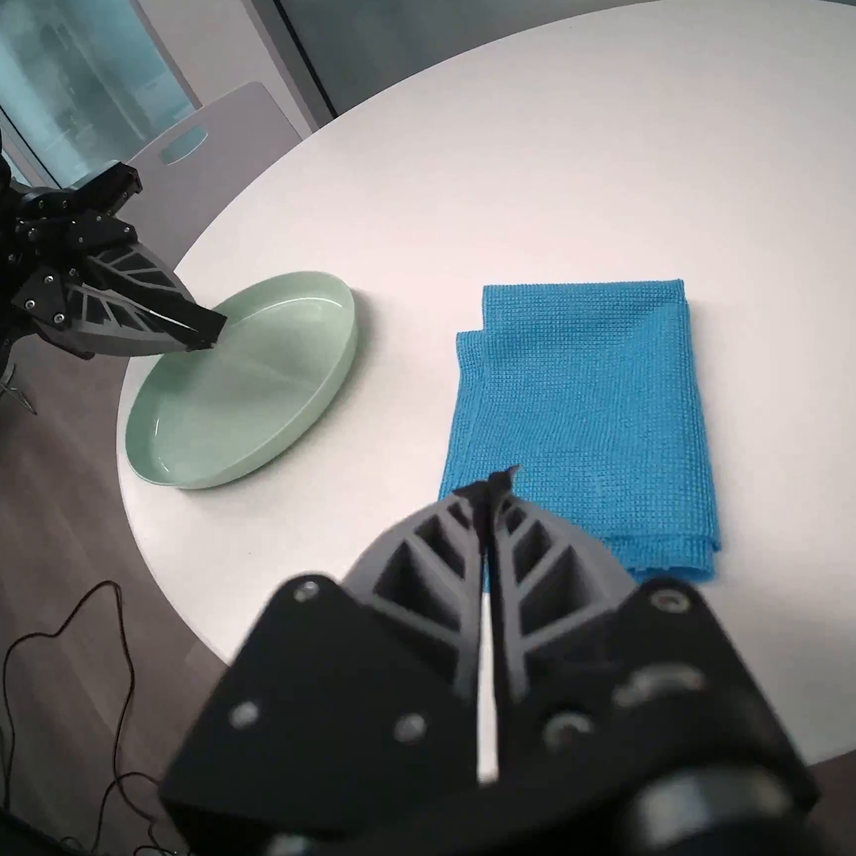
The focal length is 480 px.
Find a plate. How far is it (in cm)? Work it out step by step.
Location: (263, 386)
Opposite edges: (142, 478), (349, 289)
Size in the image = sqrt((349 - 142)**2 + (478 - 289)**2) = 280 px
True size ~ 19.0 cm
Distance = focal length * true size / size in the image = 480 * 19.0 / 280 = 32.6 cm
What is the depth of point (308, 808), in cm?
4.2
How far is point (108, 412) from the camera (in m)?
1.825
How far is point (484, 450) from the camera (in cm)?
22.9
